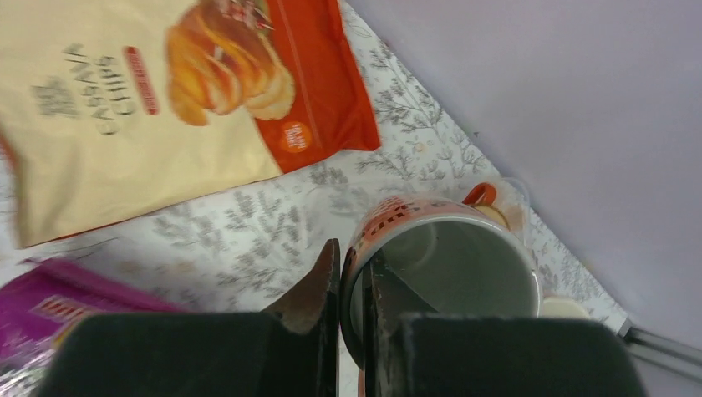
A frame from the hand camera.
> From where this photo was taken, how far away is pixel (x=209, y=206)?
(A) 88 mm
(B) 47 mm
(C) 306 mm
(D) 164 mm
C
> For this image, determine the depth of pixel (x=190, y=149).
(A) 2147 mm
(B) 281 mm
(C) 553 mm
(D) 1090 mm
B
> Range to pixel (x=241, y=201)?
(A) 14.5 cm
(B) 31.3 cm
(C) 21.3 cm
B
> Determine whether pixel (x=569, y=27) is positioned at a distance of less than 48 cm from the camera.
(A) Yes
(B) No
A
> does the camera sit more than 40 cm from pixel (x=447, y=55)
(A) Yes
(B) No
B
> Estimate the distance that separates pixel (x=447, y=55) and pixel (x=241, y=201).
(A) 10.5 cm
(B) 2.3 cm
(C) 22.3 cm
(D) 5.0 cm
C
